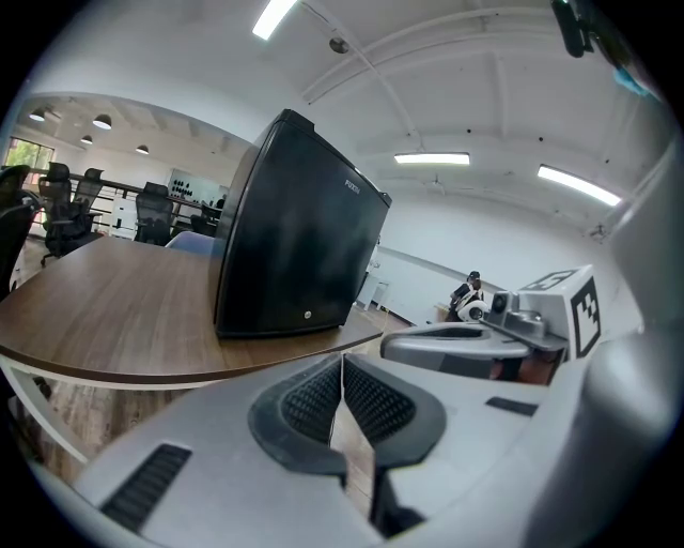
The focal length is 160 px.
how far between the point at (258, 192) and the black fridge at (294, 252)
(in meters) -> 0.138 meters
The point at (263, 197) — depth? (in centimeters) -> 25.6 centimeters
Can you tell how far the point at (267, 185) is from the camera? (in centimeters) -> 25.3 centimeters
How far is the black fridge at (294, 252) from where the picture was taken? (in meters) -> 0.336 meters
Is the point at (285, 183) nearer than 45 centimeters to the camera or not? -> yes
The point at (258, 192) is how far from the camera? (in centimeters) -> 24.7 centimeters
